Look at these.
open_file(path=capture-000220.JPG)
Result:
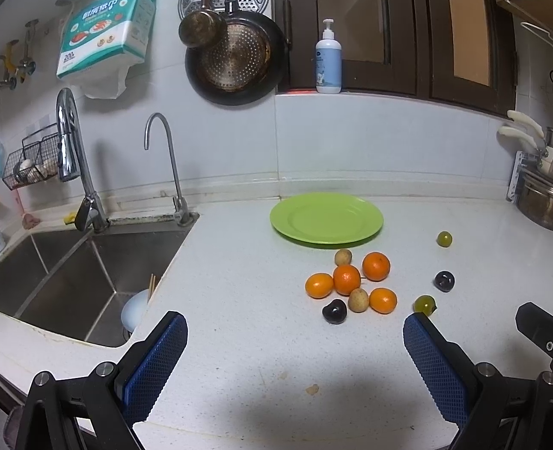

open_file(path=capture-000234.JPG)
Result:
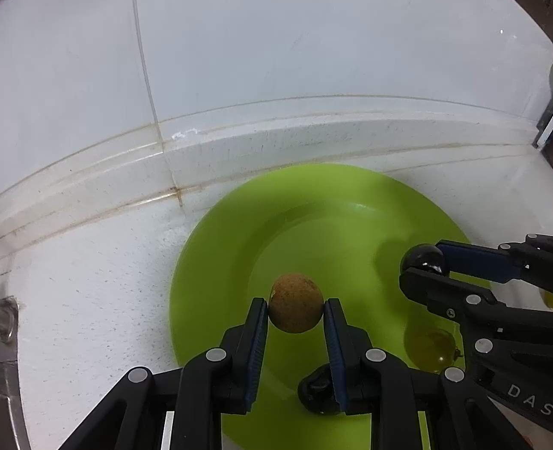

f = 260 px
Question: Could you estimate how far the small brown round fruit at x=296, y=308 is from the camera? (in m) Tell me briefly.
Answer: Close to 0.110 m.

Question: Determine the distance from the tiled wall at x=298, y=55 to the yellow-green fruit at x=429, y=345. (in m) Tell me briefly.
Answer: About 0.215 m, straight-line.

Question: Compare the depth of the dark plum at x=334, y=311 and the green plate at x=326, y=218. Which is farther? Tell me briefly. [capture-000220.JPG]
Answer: It would be the green plate.

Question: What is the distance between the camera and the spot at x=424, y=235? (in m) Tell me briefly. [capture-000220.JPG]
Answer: About 0.446 m from the camera.

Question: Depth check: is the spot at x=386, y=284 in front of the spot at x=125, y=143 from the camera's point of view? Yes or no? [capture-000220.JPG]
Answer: yes

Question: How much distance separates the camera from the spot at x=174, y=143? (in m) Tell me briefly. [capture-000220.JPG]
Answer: Estimated at 0.598 m.

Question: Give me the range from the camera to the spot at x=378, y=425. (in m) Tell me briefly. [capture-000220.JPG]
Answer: Looks like 0.169 m.

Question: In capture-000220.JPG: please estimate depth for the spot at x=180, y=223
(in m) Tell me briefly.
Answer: Maybe 0.580 m.

